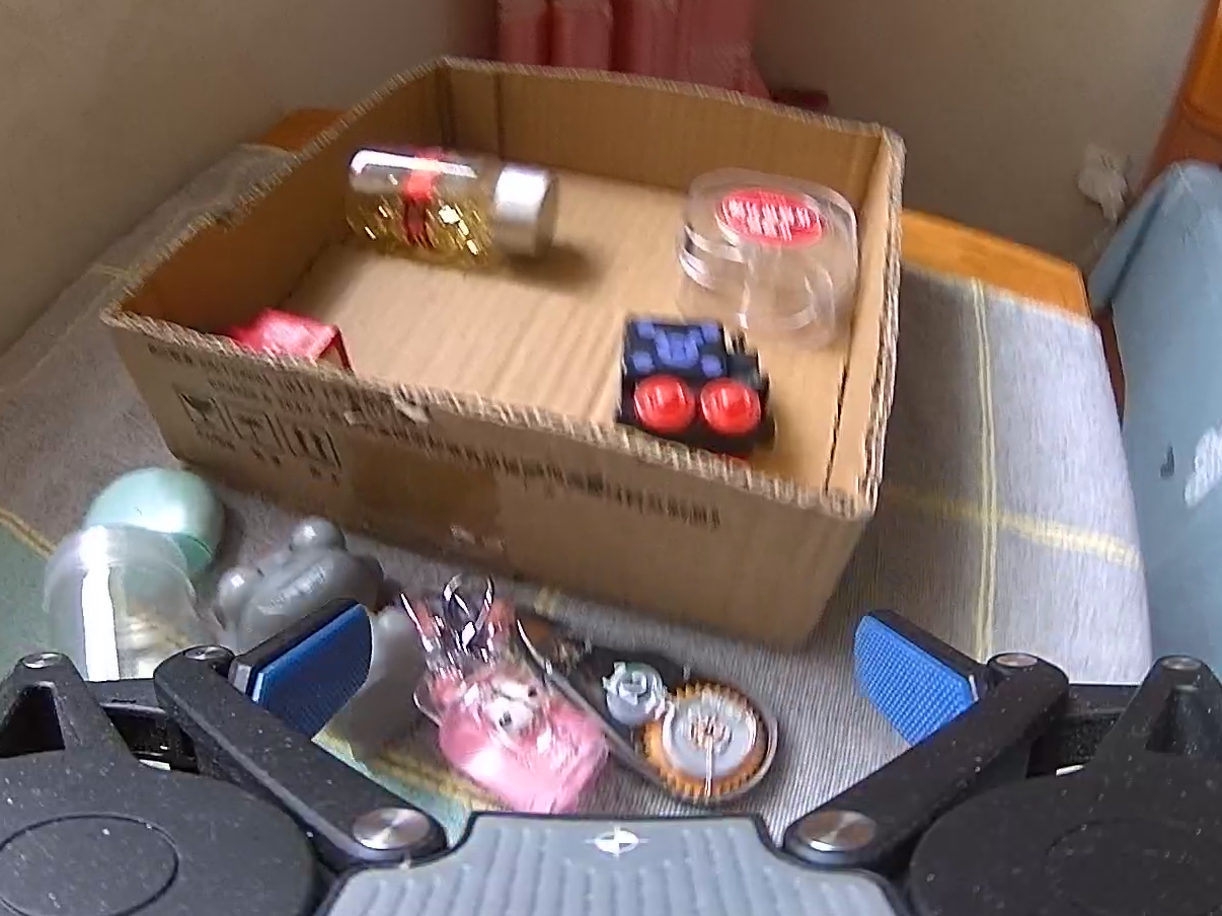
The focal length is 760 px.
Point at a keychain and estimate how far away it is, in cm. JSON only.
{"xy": [693, 740], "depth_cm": 20.4}
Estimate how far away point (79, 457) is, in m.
0.268
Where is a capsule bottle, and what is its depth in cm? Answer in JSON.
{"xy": [450, 213], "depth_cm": 31.9}
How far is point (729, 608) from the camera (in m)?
0.221
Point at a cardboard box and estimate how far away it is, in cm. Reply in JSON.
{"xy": [541, 491], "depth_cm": 20.4}
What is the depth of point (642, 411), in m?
0.244
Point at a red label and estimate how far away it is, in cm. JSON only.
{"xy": [770, 216], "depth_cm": 30.5}
